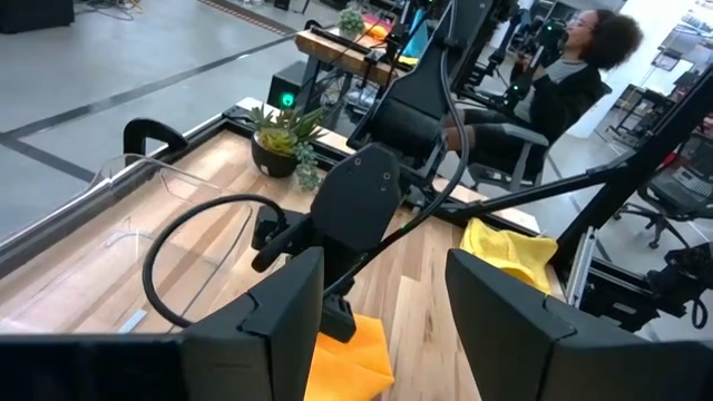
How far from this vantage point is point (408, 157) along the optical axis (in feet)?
1.083

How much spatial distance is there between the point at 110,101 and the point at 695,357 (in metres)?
2.750

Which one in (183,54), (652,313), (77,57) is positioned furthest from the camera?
(183,54)

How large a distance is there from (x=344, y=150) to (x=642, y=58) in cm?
511.9

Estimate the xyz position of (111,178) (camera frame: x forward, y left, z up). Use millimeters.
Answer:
(491, 339, 34)

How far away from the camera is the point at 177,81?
2.702 metres

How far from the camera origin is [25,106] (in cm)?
189.5

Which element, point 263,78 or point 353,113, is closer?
point 353,113

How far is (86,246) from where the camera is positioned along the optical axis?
0.417 m

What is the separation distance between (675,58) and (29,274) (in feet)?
19.007

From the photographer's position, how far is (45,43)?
2482 mm

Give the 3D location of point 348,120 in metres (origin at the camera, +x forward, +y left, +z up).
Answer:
(2.798, 0.083, 0.639)

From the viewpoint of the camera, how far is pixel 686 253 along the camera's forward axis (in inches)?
28.33

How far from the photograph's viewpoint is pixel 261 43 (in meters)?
4.044

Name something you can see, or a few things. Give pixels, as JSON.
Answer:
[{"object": "person", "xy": [579, 56]}]

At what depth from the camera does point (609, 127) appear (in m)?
4.849

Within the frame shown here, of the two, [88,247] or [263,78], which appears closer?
[88,247]

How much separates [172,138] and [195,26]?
12.896 feet
